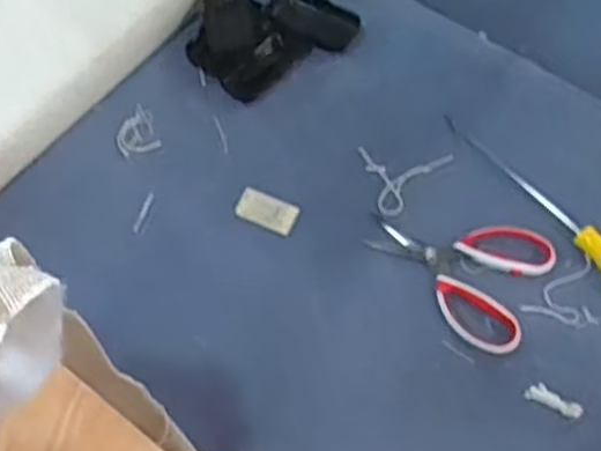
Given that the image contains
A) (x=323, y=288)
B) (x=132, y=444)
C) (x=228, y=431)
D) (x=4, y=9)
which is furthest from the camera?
(x=4, y=9)

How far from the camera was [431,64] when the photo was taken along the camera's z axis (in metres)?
0.98

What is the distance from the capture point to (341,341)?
78.2cm

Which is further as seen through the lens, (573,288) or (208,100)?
(208,100)

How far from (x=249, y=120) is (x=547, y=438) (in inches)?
17.78

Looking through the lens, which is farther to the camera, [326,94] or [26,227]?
[326,94]

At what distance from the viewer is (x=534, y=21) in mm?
1086

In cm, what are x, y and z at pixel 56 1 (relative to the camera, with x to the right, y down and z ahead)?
(-27.8, -25.3, 90.8)

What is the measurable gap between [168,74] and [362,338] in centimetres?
37.8

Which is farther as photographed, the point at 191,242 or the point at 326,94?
the point at 326,94

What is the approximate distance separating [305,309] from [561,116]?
38.8 centimetres

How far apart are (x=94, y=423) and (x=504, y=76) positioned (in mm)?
667

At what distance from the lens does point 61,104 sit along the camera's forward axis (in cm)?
86.2

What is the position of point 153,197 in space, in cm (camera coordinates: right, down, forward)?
(-15.9, -3.0, 86.0)

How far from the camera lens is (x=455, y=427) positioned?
75.3 centimetres

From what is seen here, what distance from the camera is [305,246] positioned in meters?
0.84

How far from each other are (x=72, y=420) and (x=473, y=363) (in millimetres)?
427

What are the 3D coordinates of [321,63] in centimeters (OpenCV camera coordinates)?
(2.3, -18.9, 96.6)

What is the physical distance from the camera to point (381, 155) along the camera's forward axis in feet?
2.98

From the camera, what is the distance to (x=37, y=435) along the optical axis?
0.46m

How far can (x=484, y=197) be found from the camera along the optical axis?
2.923ft

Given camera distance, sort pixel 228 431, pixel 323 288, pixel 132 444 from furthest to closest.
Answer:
pixel 323 288 → pixel 228 431 → pixel 132 444

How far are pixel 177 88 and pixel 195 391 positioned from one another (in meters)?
0.36
